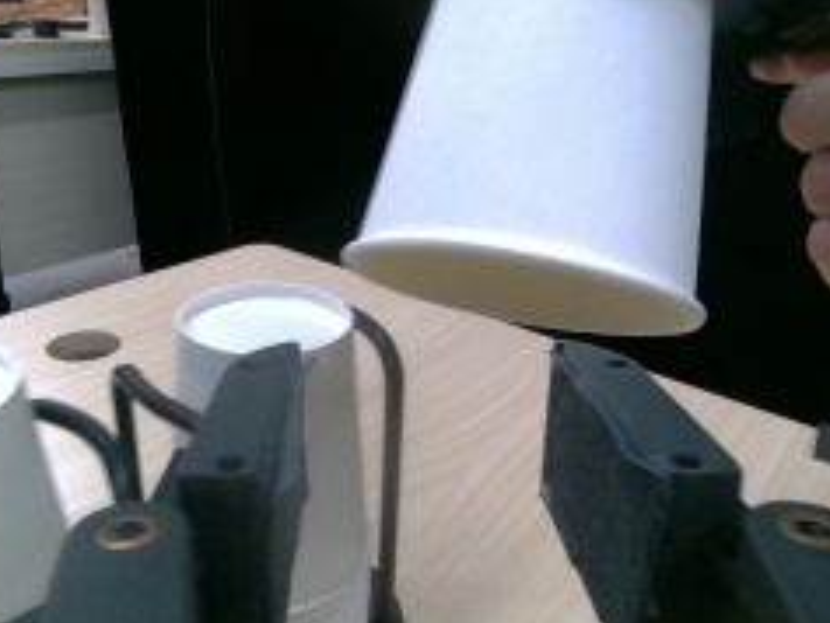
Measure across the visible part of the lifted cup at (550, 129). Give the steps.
Actual size ≈ 6.4 cm
Edge pixels: (404, 92), (703, 169)
Apparent size = √((703 − 404)² + (169 − 92)²) = 309 px
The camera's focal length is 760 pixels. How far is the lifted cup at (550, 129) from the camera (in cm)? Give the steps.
Depth = focal length × actual size ÷ apparent size = 760 × 6.4 ÷ 309 = 15.7 cm
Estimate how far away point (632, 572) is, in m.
0.078
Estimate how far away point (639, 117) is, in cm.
14.9
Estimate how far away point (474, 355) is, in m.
0.537
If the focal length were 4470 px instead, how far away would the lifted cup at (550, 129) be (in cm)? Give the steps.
Depth = focal length × actual size ÷ apparent size = 4470 × 6.4 ÷ 309 = 92.6 cm
